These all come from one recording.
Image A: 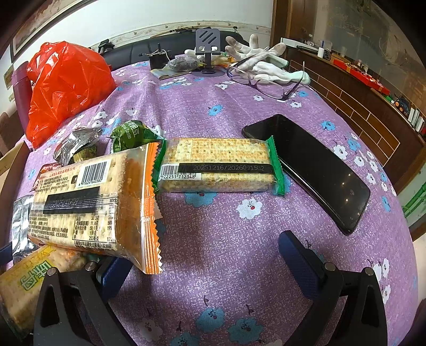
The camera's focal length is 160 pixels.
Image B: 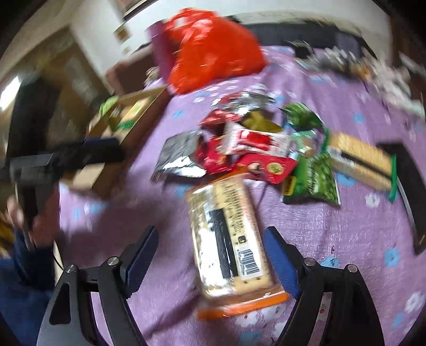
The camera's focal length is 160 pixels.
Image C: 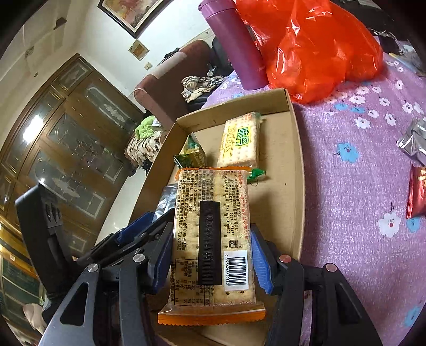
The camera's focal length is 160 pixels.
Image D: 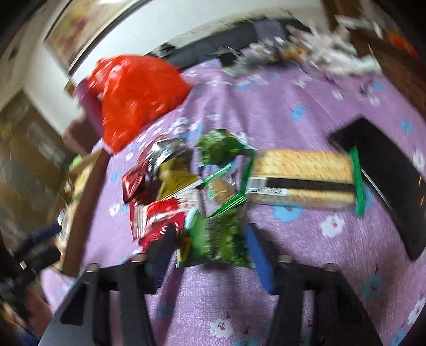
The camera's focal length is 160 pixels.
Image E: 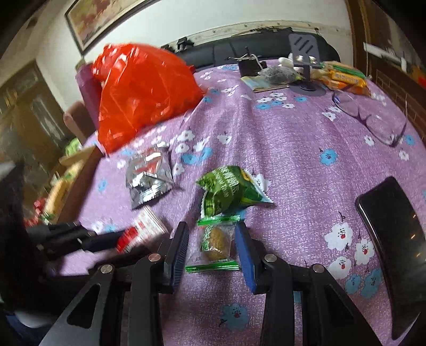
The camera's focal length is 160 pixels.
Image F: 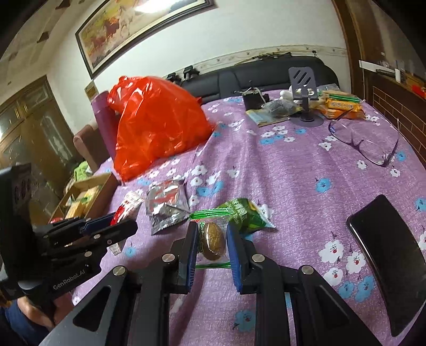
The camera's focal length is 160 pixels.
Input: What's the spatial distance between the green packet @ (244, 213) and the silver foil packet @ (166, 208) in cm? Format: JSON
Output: {"result_cm": 10.2}
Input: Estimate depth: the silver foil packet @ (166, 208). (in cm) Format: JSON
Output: {"result_cm": 20.5}
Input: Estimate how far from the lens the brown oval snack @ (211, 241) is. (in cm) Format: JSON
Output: {"result_cm": 11.4}
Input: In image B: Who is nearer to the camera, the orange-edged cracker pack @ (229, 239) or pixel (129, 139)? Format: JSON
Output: {"result": "orange-edged cracker pack @ (229, 239)"}
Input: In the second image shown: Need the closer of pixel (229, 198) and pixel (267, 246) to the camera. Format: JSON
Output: {"result": "pixel (267, 246)"}
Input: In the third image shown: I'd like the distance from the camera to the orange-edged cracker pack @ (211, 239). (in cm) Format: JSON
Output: {"result_cm": 10.5}
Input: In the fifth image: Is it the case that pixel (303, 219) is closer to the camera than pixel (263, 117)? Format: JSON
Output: {"result": true}
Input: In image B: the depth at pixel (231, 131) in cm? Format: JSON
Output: {"result_cm": 17.8}
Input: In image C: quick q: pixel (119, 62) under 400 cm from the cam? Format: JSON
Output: {"result": true}
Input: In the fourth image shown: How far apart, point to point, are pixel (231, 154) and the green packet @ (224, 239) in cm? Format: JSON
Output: {"result_cm": 9.7}
